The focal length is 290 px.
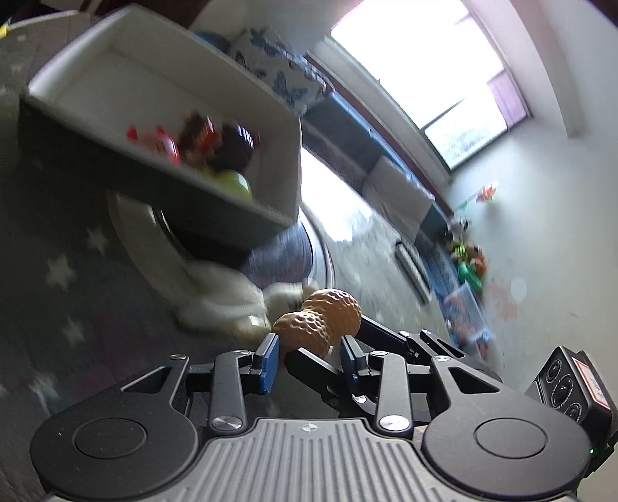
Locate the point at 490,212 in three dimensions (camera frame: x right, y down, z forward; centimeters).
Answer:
(171.5, -54.4, 234.4)

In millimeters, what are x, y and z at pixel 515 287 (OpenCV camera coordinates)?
(1626, 150, 1877)

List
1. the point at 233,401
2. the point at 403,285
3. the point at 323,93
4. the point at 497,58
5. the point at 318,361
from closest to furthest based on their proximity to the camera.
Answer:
1. the point at 233,401
2. the point at 318,361
3. the point at 403,285
4. the point at 323,93
5. the point at 497,58

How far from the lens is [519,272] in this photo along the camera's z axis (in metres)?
1.897

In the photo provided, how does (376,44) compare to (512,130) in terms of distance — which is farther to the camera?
(512,130)

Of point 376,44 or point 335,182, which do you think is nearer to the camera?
point 335,182

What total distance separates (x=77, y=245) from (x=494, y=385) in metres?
0.250

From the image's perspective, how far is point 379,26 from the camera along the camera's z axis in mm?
1854

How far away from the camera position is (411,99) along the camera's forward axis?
7.894 feet

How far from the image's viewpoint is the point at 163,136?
0.668 ft

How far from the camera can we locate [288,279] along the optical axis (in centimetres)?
33.6

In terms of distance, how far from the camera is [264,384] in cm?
9.9

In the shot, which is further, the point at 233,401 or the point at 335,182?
the point at 335,182

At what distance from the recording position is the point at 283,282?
32.7cm

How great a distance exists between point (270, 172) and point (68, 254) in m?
0.256

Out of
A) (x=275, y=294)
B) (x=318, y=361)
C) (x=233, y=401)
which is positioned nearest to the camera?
(x=233, y=401)

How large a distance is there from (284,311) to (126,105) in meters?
0.270

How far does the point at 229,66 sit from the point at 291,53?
151.6 centimetres

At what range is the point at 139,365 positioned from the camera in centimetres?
15.9

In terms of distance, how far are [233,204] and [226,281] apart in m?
0.066

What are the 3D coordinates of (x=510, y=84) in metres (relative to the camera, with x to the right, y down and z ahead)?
(2.154, -2.003, 2.063)

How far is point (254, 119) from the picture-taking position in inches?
13.62

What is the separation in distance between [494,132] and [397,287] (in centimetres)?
319.4
